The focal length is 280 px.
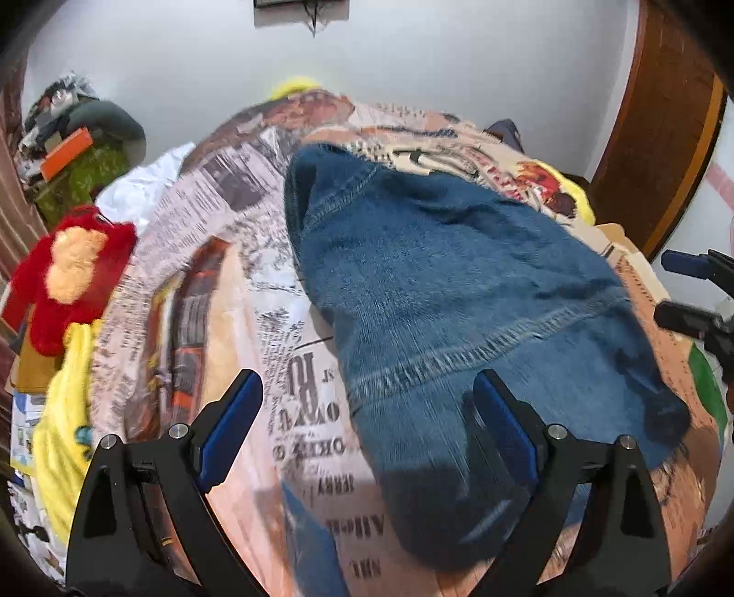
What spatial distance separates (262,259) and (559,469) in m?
0.303

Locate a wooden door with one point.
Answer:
(661,120)

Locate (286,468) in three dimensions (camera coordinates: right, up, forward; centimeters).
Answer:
(-6.5, -13.7, 18.7)

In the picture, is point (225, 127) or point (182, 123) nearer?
point (225, 127)

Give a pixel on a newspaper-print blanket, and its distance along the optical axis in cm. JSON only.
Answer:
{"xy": [220, 257], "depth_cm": 29.7}

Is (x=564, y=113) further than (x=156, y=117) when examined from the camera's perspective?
Yes

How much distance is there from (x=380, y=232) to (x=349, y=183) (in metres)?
0.048

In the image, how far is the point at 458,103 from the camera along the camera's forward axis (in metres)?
1.198

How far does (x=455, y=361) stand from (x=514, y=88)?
5.658 ft

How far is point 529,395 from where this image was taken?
0.124m

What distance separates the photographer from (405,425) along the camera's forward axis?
5.00 inches

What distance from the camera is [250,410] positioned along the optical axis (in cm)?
9.2

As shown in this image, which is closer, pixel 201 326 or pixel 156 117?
pixel 201 326

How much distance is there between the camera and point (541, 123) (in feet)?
4.219

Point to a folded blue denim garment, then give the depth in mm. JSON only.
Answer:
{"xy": [459, 299], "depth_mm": 161}

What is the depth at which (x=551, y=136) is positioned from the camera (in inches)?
53.59

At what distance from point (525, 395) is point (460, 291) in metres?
0.072

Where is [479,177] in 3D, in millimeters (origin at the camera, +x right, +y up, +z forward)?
(153, 162, 343)

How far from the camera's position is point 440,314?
0.156 metres

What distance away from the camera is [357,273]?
0.181 meters
